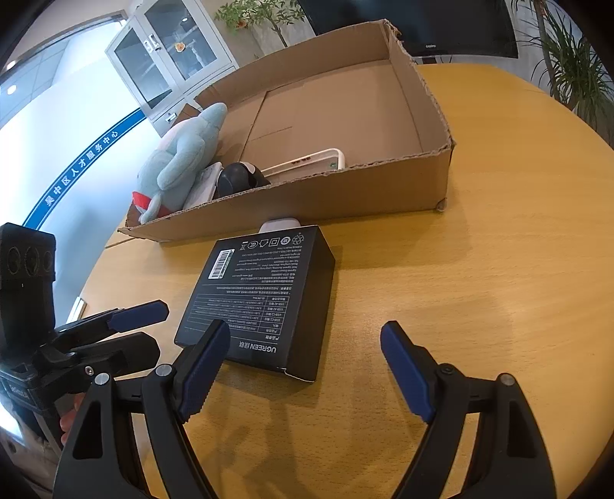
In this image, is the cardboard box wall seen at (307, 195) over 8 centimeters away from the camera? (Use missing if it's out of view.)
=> yes
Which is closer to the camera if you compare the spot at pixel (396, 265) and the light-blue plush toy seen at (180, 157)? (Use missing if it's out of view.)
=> the spot at pixel (396, 265)
